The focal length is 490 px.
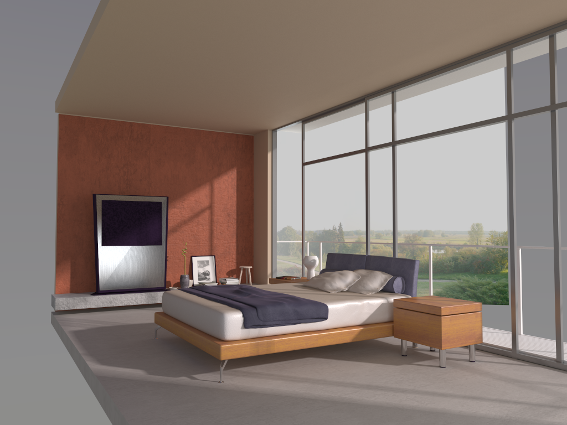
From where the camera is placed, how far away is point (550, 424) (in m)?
3.18

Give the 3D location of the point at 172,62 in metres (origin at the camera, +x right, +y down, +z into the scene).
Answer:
(-1.25, -1.69, 5.55)

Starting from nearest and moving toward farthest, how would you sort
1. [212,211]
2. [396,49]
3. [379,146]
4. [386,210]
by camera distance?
[396,49] < [379,146] < [212,211] < [386,210]

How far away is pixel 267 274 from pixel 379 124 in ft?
60.0

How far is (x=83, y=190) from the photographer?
8.01 metres

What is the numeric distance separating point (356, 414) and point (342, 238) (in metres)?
22.4

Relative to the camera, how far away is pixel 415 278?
17.7 ft

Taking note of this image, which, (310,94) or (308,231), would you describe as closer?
(310,94)

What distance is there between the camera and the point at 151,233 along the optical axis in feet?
26.6

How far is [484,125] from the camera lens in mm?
5215

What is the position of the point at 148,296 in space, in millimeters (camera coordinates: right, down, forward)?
(-2170, 1350, 7902)

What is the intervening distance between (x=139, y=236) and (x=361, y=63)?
4.56 meters

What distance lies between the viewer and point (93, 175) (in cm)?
810

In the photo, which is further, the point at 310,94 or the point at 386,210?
the point at 386,210

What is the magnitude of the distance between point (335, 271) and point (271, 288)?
3.12ft

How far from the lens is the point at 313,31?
4.69 metres

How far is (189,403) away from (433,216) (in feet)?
75.3

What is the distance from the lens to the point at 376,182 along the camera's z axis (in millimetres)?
25466

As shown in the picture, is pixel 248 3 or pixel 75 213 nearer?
pixel 248 3

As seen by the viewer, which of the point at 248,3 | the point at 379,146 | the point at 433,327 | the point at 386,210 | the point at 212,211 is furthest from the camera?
the point at 386,210

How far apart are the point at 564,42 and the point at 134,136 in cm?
645

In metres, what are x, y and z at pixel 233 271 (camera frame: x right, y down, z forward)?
(-0.95, 1.13, 9.30)

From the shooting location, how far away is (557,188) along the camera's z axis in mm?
4525
